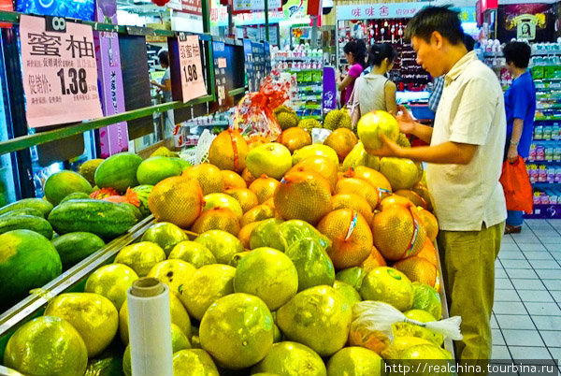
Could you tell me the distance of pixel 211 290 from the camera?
4.40 ft

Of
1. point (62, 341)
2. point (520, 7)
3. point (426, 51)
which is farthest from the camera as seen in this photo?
point (520, 7)

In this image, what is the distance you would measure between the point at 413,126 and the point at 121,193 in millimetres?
1553

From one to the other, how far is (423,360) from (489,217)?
4.81ft

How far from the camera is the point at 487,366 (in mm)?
2562

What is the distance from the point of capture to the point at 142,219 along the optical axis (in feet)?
6.78

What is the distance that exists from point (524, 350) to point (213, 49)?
2.86 m

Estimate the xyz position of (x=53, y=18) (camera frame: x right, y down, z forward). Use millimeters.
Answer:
(-651, -487, 1463)

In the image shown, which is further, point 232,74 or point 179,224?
point 232,74

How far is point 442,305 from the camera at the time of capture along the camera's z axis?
184 cm

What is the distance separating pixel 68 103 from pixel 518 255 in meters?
5.01

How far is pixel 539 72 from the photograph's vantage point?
23.4 feet

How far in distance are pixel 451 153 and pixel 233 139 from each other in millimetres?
1074

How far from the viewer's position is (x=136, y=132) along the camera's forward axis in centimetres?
216

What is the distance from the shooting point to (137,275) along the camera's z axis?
58.8 inches

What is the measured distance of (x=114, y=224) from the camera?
176 centimetres

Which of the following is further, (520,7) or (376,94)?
(520,7)

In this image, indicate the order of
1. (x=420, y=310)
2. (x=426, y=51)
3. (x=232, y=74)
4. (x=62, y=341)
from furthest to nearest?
1. (x=232, y=74)
2. (x=426, y=51)
3. (x=420, y=310)
4. (x=62, y=341)

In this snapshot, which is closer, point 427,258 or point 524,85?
point 427,258

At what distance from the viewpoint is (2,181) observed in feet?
12.9

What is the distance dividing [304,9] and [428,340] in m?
12.0

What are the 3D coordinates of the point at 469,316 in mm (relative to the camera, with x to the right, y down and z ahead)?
(932, 633, 2510)

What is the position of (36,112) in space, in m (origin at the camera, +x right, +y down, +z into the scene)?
(-0.67, -0.21, 1.40)
